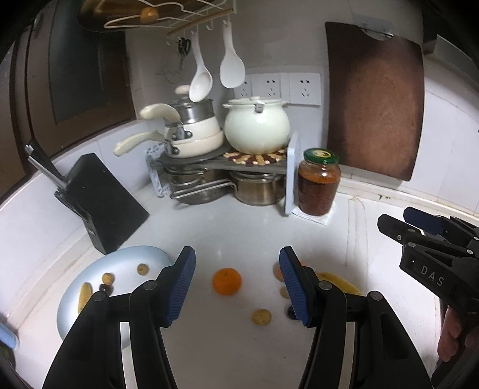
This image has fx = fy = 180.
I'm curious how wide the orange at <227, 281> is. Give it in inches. 1.9
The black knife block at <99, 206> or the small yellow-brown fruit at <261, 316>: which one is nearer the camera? small yellow-brown fruit
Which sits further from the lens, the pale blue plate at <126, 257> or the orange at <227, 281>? pale blue plate
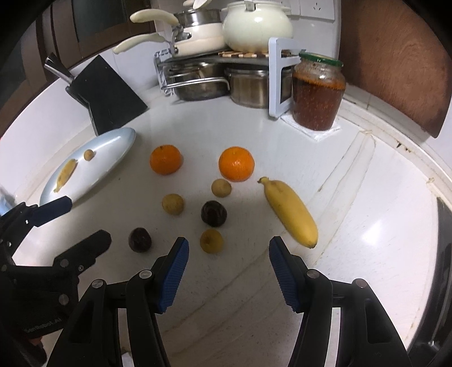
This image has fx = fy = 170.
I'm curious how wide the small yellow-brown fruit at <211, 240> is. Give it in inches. 0.9
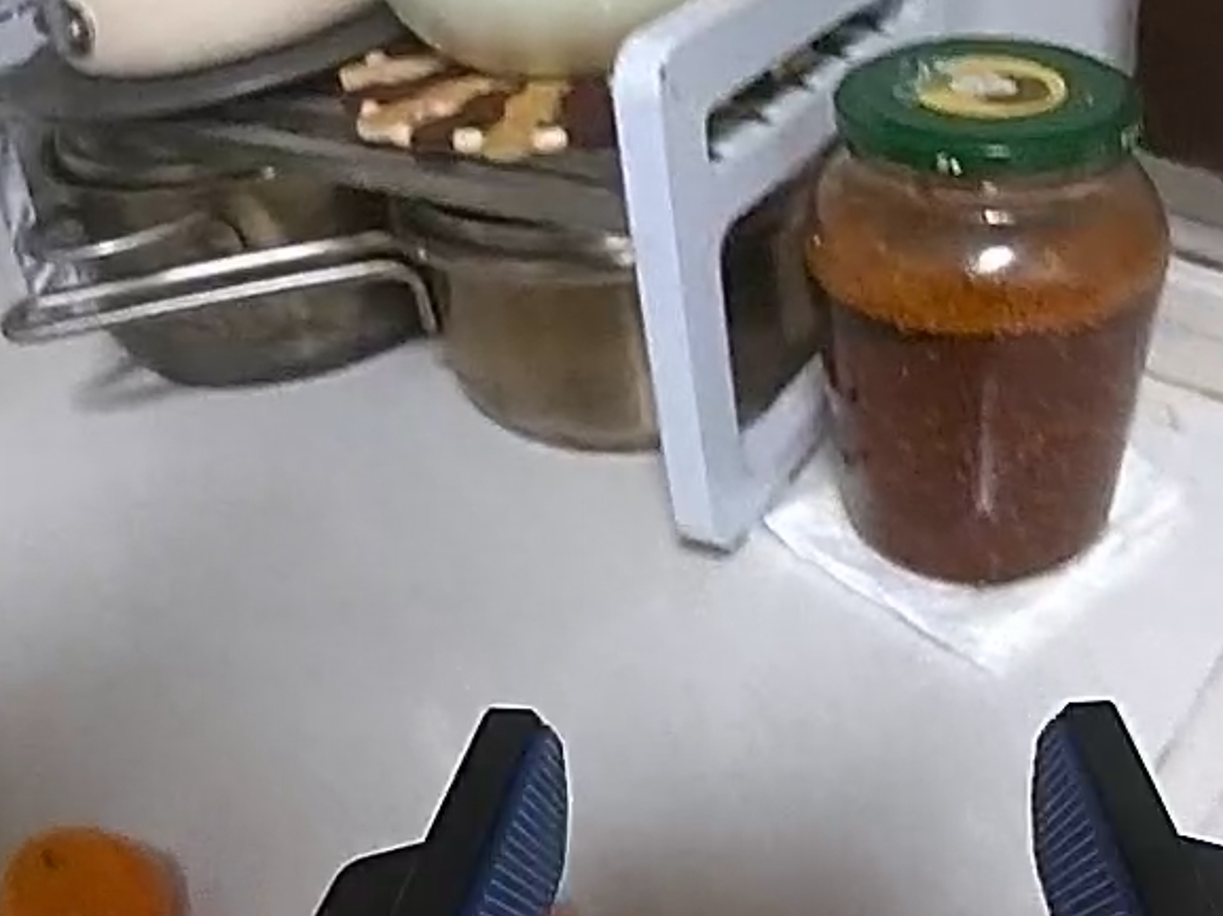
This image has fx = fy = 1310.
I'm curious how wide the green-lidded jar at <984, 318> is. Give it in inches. 3.5
